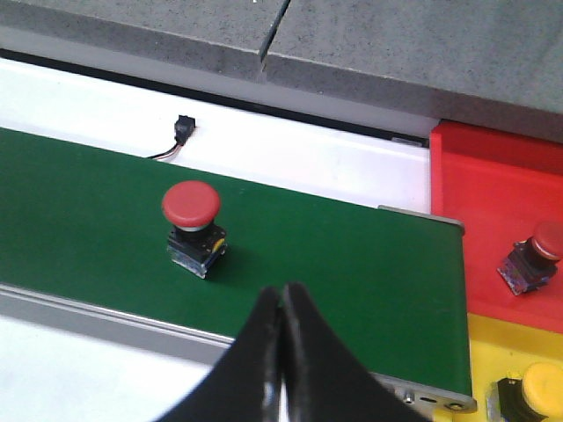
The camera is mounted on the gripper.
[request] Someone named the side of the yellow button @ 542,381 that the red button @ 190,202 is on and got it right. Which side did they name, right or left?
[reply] left
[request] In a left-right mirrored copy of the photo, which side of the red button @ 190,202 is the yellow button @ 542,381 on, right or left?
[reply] left
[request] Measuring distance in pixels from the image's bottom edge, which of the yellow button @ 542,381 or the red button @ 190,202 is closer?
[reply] the yellow button
